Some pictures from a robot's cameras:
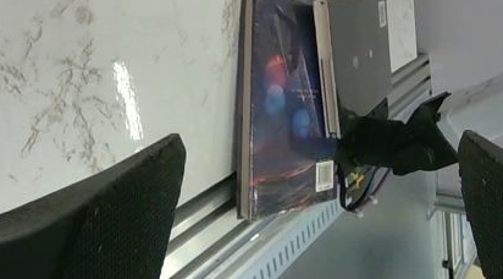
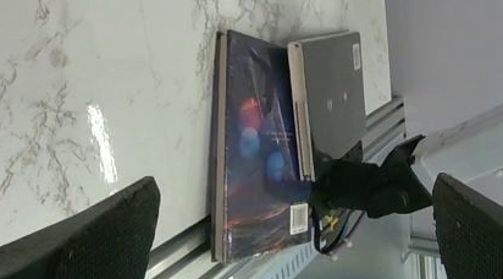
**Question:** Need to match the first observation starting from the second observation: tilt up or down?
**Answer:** Down.

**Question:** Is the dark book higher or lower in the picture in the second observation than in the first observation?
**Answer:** Lower.

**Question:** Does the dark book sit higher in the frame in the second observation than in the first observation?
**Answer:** No.

